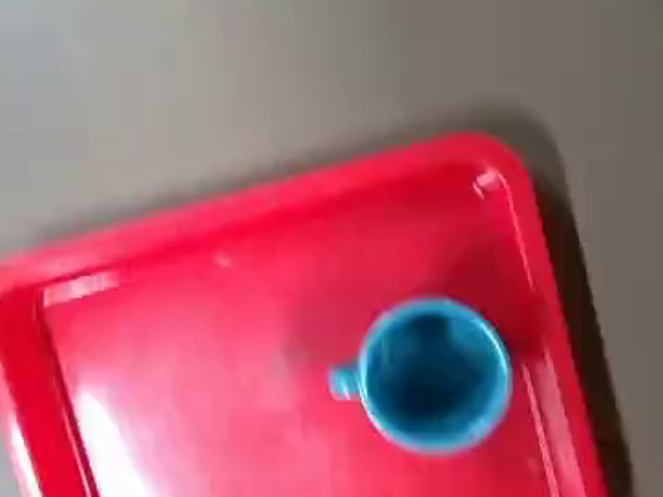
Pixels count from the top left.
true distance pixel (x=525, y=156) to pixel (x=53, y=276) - 0.28 m
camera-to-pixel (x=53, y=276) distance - 0.42 m
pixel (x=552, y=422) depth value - 0.39 m
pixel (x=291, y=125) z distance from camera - 0.42 m
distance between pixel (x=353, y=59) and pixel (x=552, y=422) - 0.24 m
